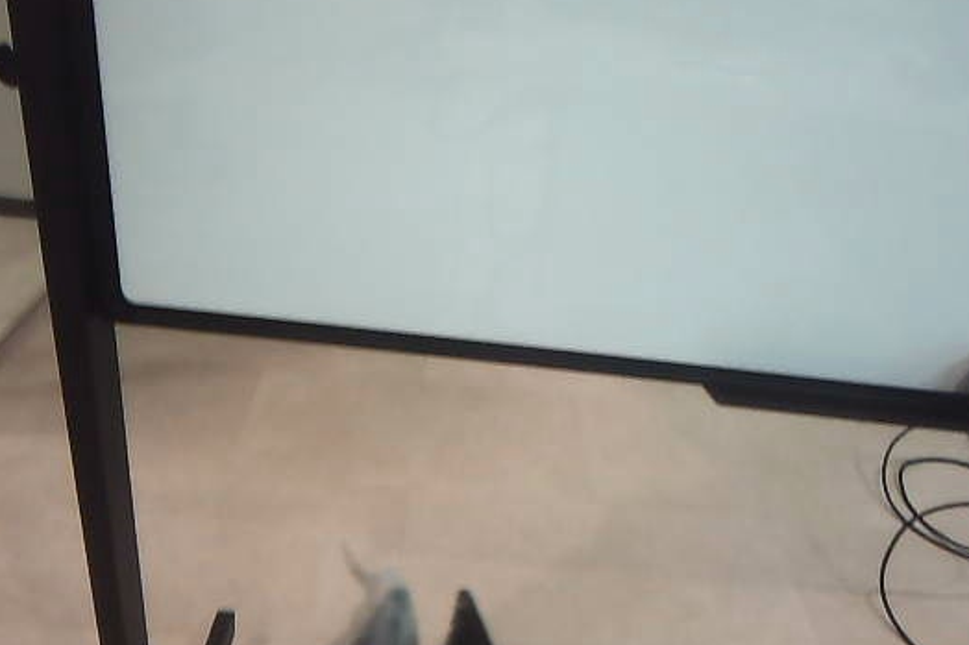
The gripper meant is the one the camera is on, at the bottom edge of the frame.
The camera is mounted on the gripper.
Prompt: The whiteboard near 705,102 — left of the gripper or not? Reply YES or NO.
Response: NO

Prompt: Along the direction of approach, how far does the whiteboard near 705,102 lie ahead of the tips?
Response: about 15.4 in

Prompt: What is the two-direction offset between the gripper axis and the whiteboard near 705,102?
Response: 4.5 in right and 2.3 in down

